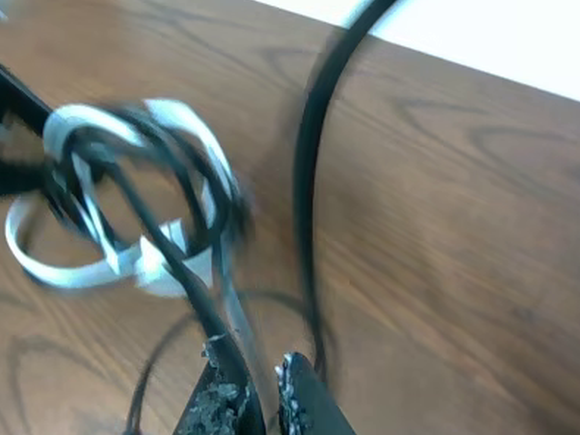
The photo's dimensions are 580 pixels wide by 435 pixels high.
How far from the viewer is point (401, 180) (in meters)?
0.504

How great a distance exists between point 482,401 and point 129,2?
770mm

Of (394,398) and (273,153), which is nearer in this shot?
(394,398)

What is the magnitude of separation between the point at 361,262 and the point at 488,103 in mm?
260

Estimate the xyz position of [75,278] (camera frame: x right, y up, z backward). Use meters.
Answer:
(-0.216, -0.061, -0.462)

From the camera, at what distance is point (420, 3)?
59.0cm

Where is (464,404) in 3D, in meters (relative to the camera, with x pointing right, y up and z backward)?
(0.131, -0.141, -0.367)

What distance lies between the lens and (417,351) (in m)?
0.394

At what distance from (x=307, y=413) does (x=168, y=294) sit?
39.4cm

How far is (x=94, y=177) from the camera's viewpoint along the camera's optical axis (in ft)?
0.837

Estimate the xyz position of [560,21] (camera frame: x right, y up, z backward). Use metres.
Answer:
(0.276, 0.201, -0.511)

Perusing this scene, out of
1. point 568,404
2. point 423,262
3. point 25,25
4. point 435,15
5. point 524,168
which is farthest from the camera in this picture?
point 25,25

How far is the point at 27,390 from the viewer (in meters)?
0.398

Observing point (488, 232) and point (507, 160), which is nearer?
point (488, 232)

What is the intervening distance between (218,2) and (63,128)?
60.3 cm

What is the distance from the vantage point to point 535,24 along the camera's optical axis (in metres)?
0.528

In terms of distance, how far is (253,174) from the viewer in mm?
525

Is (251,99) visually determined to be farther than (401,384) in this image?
Yes

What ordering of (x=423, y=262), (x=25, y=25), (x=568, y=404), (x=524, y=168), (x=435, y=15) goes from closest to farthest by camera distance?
(x=568, y=404) < (x=423, y=262) < (x=524, y=168) < (x=435, y=15) < (x=25, y=25)

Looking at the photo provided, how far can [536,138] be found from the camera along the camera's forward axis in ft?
1.715

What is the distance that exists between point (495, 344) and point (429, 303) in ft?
0.193

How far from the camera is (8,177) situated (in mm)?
219

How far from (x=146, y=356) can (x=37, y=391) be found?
0.099m
